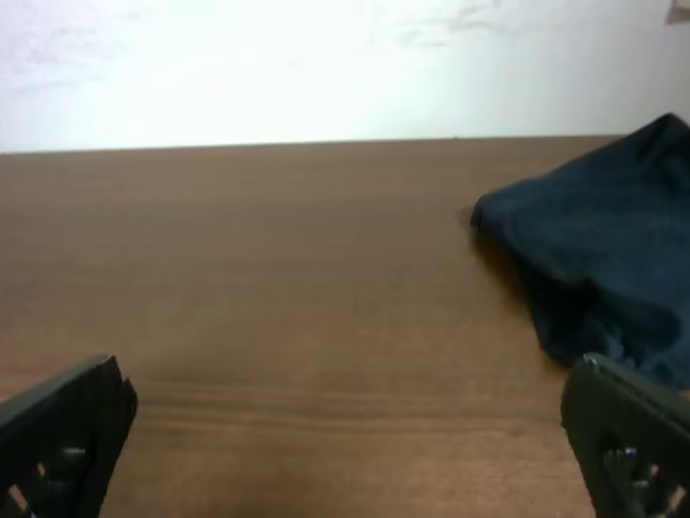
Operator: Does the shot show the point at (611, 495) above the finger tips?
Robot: no
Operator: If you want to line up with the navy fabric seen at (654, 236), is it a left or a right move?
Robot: right
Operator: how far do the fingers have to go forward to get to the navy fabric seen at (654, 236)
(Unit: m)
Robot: 0.209
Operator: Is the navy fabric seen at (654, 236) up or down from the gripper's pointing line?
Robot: down
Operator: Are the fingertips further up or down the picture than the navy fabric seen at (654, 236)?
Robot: down
